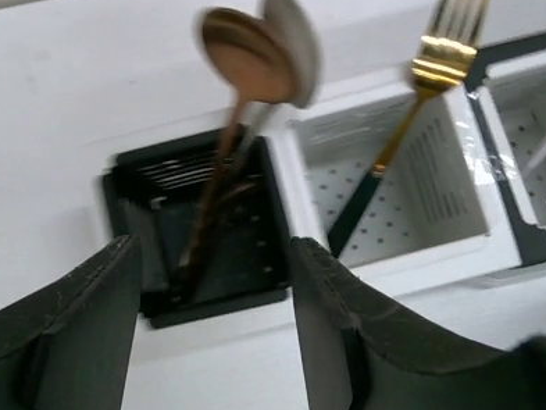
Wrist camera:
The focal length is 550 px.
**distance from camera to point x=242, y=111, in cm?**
The depth is 24.3 cm.

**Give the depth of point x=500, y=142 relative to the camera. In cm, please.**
That's 26.0 cm.

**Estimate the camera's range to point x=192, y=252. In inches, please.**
It's 12.1 in away.

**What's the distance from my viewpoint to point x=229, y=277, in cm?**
I'd estimate 35.7 cm.

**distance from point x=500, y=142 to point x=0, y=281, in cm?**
About 33.4 cm apart.

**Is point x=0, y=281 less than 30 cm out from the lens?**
no

